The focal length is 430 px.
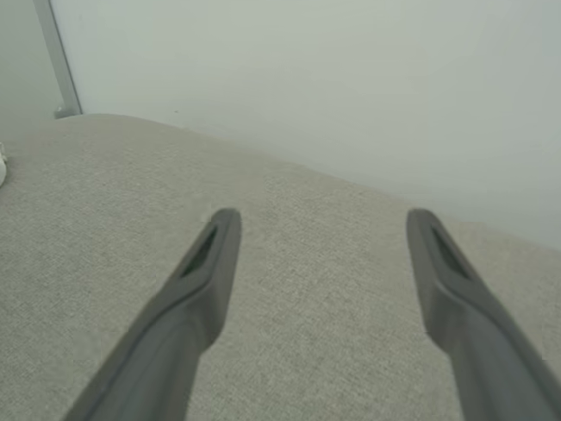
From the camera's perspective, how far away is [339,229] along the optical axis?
1.110 feet

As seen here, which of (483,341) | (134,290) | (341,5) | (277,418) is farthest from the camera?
(341,5)

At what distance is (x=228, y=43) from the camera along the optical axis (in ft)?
2.070

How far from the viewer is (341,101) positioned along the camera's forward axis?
1.806 feet

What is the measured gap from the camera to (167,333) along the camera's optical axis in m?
0.074

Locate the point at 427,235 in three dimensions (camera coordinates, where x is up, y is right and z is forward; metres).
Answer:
(-0.006, 0.033, 0.093)

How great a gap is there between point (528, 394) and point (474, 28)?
0.447m

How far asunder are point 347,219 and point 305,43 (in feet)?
0.986

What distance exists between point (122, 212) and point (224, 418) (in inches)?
8.38

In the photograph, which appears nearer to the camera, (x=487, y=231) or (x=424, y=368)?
(x=424, y=368)

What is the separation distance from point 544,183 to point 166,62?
24.17 inches

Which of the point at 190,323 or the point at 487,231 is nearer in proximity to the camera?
the point at 190,323

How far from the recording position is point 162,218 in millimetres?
356

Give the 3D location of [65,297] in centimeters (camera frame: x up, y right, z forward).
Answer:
(-5.5, -13.7, 28.2)

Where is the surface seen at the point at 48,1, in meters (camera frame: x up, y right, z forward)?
(0.427, -0.471, 0.876)

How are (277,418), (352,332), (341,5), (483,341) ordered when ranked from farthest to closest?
(341,5) → (352,332) → (277,418) → (483,341)

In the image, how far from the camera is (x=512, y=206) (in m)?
0.470

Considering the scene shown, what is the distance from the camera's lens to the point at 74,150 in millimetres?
488

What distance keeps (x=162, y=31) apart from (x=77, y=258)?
0.519 meters

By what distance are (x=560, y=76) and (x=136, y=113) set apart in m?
0.740

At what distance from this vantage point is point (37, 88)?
0.925m

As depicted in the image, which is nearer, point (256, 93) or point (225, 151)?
point (225, 151)

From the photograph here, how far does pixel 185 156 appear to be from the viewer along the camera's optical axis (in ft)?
1.551
